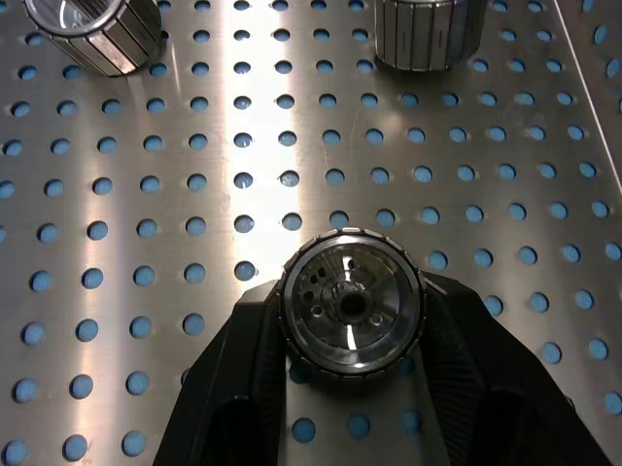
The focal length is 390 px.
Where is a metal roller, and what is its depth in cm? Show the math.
Location: (422, 34)
Edges: (376, 35), (480, 35)
Size in the image = 480 - 376 = 104 px
True size ≈ 3.5 cm
Depth = focal length × true size / size in the image = 390 × 3.5 / 104 = 13.1 cm
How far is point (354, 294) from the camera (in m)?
0.096
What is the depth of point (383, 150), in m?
0.131
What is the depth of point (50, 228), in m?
0.121
